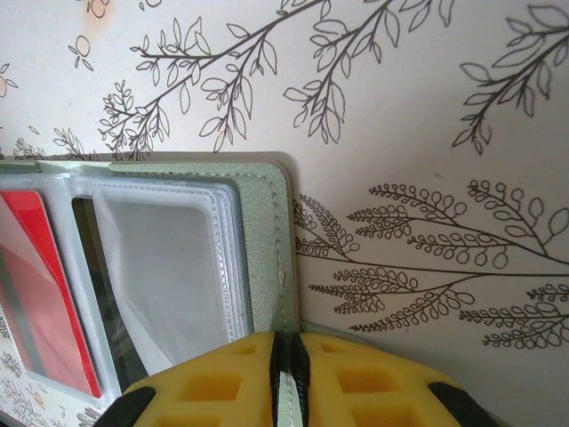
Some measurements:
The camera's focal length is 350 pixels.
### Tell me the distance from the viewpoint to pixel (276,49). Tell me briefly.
7.3 cm from the camera.

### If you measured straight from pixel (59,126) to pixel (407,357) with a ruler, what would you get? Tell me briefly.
12.7 cm

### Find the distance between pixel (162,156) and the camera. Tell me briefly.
It's about 9.7 cm away.

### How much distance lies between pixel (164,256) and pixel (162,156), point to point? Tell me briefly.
The distance is about 2.9 cm.

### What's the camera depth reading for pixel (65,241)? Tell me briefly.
About 11.5 cm.

